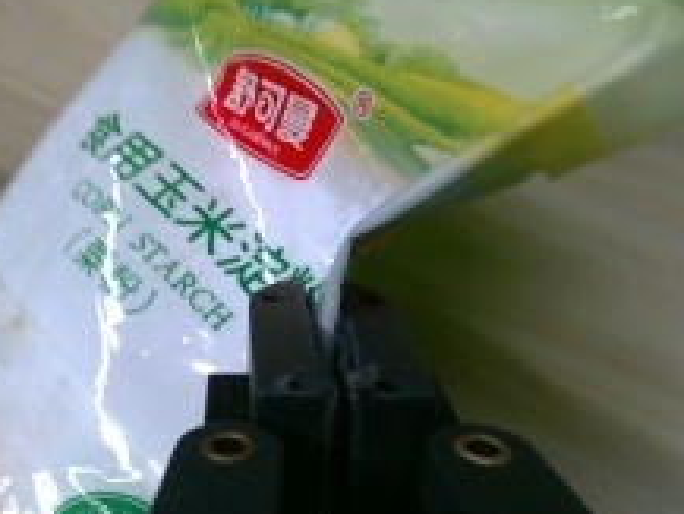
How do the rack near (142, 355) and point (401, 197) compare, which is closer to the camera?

Not in this picture

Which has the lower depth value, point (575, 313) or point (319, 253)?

Point (319, 253)

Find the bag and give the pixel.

(209, 222)

